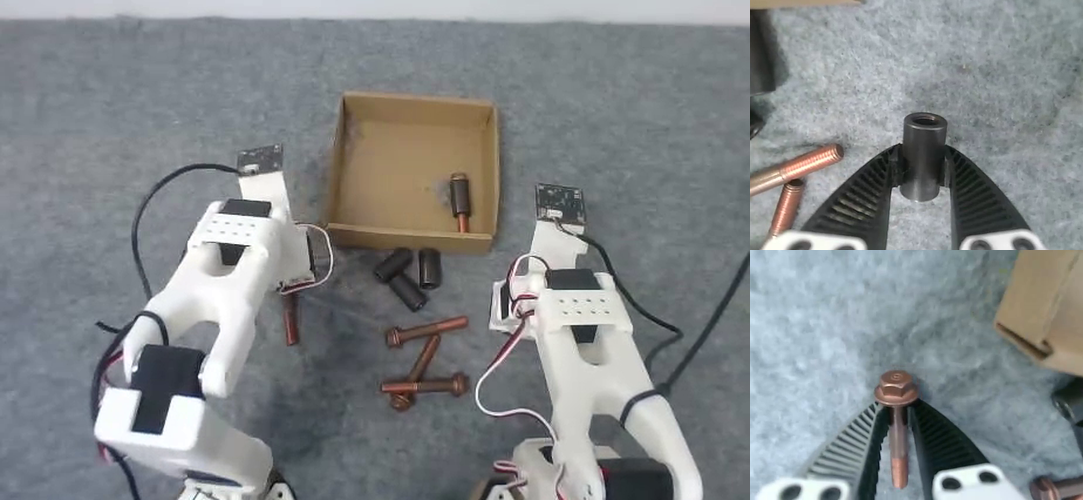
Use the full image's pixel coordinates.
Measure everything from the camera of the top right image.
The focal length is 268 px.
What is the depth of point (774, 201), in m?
0.146
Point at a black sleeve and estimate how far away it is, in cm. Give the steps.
Location: (925, 136)
Edges: (920, 201), (926, 112)
Span in pixels = √((926 − 920)² + (201 − 112)²) = 89 px
Actual span ≈ 3.8 cm
Distance from the camera = focal length × actual span ÷ span in pixels = 268 × 3.8 ÷ 89 = 11.4 cm
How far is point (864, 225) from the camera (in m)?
0.082
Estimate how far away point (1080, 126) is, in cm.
12.8
